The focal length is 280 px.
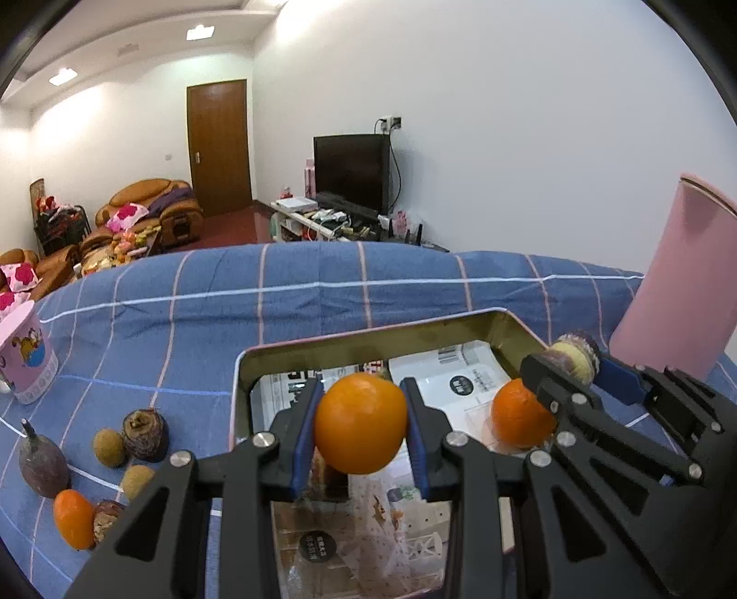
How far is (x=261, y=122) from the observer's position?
2.908 m

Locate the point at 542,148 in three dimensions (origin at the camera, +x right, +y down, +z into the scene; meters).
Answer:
(0.672, -0.614, 0.743)

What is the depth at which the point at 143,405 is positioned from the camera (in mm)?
167

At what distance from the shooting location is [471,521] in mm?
48

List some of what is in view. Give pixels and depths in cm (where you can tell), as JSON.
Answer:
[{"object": "open tin box", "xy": [370, 336], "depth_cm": 18.7}, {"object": "pink mug", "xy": [26, 360]}, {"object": "dark stemmed fruit", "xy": [44, 461]}]

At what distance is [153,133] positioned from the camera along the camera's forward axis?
2.412 meters

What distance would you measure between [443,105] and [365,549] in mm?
1468

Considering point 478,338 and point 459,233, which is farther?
point 459,233

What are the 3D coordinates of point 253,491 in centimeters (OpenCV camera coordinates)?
(-2.6, 4.2, 5.4)

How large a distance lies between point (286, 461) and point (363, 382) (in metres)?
0.040

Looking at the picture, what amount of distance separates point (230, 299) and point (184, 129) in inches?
165.02

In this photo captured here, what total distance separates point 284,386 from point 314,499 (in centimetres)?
8.4

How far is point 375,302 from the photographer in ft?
0.758

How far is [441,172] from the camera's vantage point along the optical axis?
3.902ft

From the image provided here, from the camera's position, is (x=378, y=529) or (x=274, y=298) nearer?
(x=378, y=529)

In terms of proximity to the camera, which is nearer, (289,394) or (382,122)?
(289,394)

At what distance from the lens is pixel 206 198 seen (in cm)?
338.3

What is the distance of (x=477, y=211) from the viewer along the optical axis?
110.8 cm
